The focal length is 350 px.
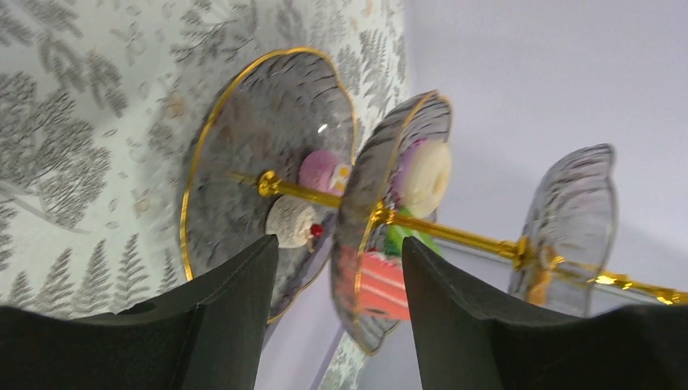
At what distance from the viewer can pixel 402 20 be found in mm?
534

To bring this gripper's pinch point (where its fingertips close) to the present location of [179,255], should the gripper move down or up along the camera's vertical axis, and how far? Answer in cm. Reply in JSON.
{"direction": "down", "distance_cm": 2.3}

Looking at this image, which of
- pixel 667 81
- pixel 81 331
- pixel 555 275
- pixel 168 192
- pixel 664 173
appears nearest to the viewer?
pixel 81 331

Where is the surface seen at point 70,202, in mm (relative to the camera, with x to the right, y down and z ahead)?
(-145, 2, 183)

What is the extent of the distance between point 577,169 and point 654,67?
16.85 inches

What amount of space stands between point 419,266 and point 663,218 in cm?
78.4

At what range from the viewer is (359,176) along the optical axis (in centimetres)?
19.7

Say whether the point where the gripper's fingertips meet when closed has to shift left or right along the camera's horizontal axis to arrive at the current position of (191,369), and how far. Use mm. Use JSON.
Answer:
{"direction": "left", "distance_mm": 27}

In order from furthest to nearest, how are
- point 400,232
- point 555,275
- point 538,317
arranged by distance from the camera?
1. point 400,232
2. point 555,275
3. point 538,317

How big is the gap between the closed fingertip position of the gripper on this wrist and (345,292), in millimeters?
60

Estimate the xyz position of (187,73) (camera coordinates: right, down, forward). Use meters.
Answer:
(-0.104, -0.082, 0.226)

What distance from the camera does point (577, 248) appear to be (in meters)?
0.170

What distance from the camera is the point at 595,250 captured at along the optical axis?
16.4 cm

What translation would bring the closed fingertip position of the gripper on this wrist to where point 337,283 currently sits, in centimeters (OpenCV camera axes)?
(-0.3, 3.1, 5.4)

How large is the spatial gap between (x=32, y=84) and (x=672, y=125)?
2.359ft

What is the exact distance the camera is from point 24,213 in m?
0.166

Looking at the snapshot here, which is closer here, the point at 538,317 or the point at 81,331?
the point at 81,331

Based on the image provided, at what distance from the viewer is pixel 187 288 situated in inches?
3.49

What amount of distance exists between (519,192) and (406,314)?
61.7 centimetres

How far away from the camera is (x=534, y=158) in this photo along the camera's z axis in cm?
66.6

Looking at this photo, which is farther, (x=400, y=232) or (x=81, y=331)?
(x=400, y=232)

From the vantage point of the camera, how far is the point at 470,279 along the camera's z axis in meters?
0.096

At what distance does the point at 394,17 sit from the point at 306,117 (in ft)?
0.850

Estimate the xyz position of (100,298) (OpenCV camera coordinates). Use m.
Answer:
(-0.148, 0.060, 0.208)

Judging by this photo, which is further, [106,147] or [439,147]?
[439,147]

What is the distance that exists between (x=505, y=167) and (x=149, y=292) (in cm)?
68.1

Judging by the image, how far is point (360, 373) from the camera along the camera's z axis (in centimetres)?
78.3
